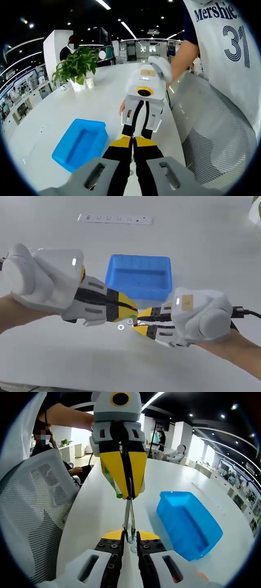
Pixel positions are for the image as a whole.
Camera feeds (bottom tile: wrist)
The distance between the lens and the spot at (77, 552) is 0.099 m.
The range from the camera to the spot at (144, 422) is 3.151 m.
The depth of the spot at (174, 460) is 1.934 m.
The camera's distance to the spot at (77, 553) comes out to 0.097 m.
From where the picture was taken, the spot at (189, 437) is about 2.881 m away.
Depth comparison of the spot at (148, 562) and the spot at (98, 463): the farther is the spot at (98, 463).
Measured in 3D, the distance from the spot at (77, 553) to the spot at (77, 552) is 0.003 m.
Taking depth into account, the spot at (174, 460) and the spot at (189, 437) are 2.723 m apart.
